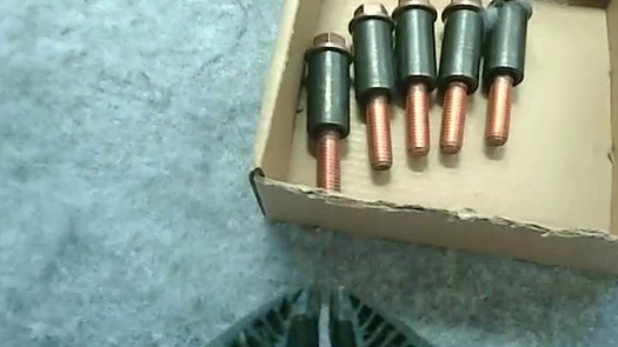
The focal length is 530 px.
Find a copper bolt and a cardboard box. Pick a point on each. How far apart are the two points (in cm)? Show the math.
Copper bolt: at (500, 93), depth ≈ 23.0 cm
Cardboard box: at (597, 185), depth ≈ 23.1 cm
Gap in the image plane ≈ 5.8 cm
Depth gap = 23.1 - 23.0 = 0.1 cm
Straight-line distance = √(gap in the image plane² + depth gap²) = √(5.8² + 0.1²) = 5.8 cm
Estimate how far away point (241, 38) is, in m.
0.241
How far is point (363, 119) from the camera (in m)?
0.232
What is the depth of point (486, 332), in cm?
20.8
